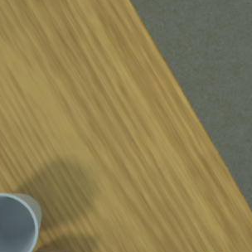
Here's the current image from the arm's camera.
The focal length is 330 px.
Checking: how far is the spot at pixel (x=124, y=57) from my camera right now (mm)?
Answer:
Roughly 438 millimetres.
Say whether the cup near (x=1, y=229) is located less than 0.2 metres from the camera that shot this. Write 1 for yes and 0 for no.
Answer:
0
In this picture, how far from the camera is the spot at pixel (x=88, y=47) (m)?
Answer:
Maybe 0.437 metres.
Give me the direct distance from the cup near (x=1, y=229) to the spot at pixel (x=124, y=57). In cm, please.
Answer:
Around 27.0 centimetres.
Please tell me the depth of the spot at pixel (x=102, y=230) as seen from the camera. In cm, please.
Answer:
It's roughly 42.4 centimetres from the lens.
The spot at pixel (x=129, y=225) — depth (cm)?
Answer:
I'd say 42.6 centimetres.
